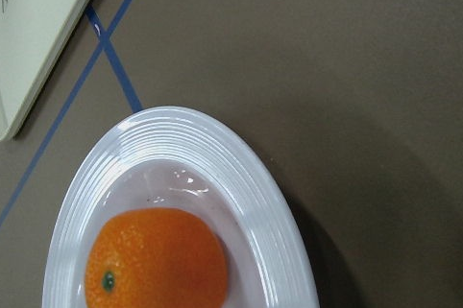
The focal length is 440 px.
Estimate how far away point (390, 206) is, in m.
0.188
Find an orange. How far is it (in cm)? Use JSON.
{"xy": [155, 282], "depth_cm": 19.4}
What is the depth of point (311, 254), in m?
0.209
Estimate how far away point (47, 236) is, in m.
0.387
